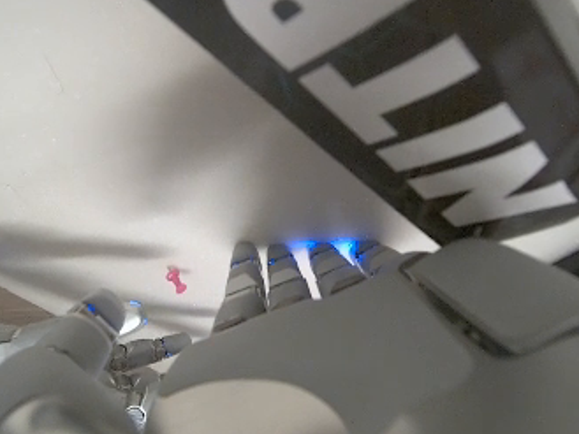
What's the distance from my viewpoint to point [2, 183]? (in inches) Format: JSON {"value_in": 8.6}
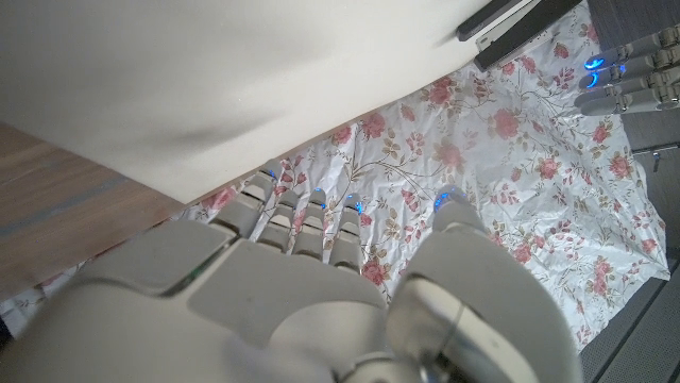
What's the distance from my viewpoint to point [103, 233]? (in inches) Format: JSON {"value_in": 12.6}
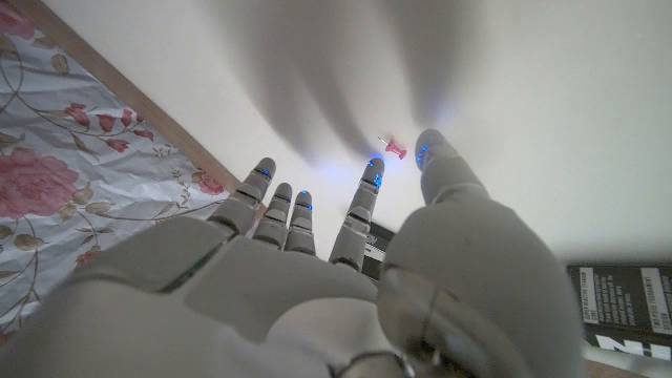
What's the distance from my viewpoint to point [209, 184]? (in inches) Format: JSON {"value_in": 17.5}
